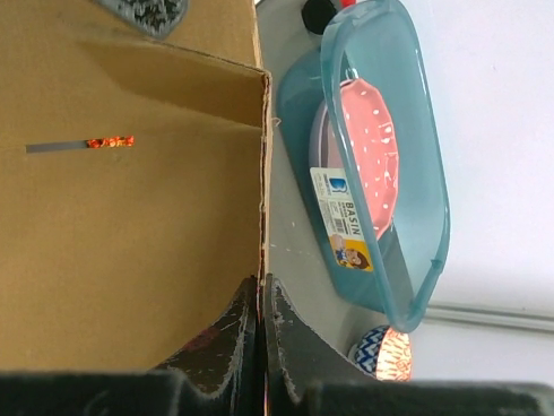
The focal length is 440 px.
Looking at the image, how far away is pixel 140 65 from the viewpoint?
0.17 meters

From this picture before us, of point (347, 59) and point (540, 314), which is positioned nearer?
point (347, 59)

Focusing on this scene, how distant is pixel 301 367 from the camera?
0.08m

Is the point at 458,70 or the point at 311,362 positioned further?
the point at 458,70

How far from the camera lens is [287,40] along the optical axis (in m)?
0.48

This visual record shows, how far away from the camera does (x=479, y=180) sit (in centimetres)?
63.0

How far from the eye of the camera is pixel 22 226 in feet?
0.65

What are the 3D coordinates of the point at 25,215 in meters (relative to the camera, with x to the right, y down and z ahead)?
(-0.114, 0.003, 0.199)

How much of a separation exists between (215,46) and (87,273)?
108 millimetres

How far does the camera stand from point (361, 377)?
2.91 inches

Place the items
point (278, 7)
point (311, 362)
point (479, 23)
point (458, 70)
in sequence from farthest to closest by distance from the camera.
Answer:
point (458, 70)
point (479, 23)
point (278, 7)
point (311, 362)

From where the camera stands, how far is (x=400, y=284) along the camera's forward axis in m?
0.60

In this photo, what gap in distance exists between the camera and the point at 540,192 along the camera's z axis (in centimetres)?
59.5

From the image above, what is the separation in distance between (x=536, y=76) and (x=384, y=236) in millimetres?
276

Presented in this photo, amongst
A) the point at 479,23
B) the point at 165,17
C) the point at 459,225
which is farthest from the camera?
the point at 459,225

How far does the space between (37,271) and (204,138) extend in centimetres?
9.7

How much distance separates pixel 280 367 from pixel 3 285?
17.7 cm

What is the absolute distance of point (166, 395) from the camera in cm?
3.2

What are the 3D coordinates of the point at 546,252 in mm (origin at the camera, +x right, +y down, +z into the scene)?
(391, 65, 639)

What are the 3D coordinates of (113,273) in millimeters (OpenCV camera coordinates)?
(-69, 28, 185)

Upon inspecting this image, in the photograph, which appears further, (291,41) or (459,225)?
(459,225)

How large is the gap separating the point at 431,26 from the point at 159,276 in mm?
502

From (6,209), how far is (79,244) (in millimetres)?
44
